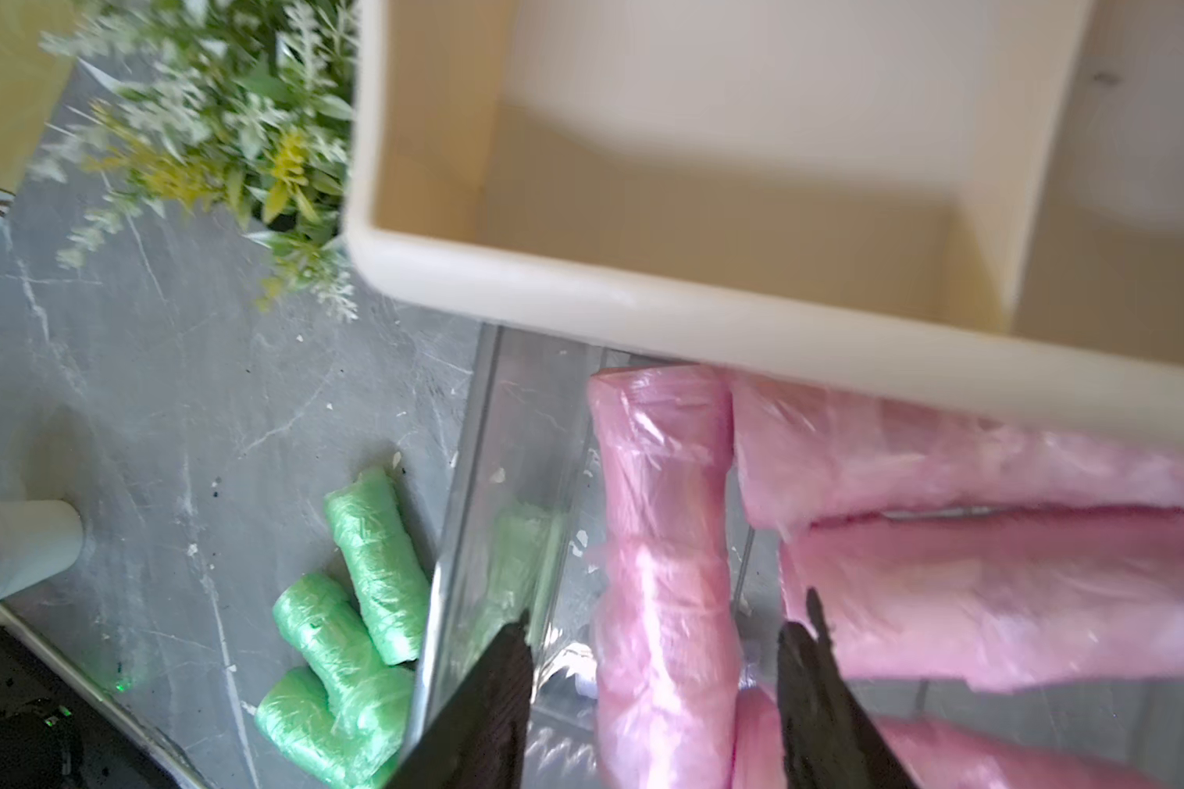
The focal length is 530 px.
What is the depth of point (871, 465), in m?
0.11
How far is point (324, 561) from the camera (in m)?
0.36
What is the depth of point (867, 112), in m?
0.08
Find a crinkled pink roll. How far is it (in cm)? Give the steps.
Position in the image: (1007, 601)
Edges: (1057, 511), (1061, 681)
Apparent span = √((1061 − 1057)² + (681 − 511)²) = 170 px
Actual span ≈ 3.4 cm
Depth = focal length × actual span ÷ apparent span = 530 × 3.4 ÷ 170 = 10.6 cm
